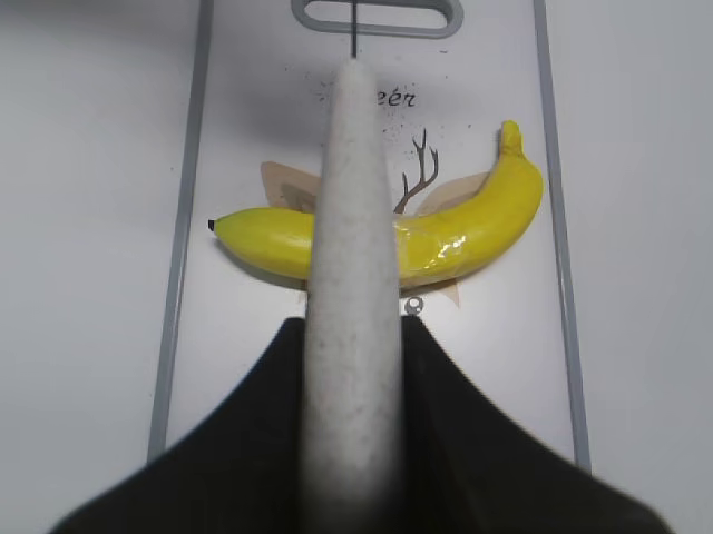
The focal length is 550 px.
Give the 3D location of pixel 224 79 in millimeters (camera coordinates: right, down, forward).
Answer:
(-81, -101, 333)

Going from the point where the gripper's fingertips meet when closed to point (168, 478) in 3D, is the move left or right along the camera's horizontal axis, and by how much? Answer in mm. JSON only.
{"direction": "left", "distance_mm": 21}

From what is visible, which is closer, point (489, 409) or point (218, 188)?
point (489, 409)

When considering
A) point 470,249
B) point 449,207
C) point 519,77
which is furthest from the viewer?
point 519,77

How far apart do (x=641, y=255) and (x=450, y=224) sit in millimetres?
124

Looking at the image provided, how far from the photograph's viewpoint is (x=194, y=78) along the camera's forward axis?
332 mm

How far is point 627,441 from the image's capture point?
0.947 feet

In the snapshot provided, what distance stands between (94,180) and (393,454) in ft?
0.926

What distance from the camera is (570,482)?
6.4 cm

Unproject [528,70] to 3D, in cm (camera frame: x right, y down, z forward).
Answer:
(10.7, -11.1, 34.5)

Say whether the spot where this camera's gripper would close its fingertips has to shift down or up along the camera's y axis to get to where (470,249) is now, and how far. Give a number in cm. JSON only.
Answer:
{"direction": "up", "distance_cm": 2.4}

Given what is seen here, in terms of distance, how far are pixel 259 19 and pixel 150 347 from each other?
210 mm

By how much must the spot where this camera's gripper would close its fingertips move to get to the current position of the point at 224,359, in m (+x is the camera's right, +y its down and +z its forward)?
(-0.068, 0.033, 0.163)

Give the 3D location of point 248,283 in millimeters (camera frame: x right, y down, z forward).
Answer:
(-60, 20, 296)

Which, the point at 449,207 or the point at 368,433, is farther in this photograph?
the point at 449,207

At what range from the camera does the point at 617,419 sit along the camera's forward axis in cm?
29.1

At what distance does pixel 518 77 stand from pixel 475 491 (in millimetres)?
323

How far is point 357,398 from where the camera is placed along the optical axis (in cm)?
8.9

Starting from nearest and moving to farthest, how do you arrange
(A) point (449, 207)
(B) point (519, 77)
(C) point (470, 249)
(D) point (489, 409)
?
(D) point (489, 409), (C) point (470, 249), (A) point (449, 207), (B) point (519, 77)

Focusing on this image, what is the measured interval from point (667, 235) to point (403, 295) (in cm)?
16.1

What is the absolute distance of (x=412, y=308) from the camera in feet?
0.975

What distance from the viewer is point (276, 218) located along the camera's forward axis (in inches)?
10.85

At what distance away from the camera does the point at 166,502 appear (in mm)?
60

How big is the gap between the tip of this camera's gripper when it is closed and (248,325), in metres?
0.179

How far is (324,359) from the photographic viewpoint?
9.4 centimetres

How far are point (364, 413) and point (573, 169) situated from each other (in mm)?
284

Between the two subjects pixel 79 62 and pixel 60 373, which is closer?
pixel 60 373
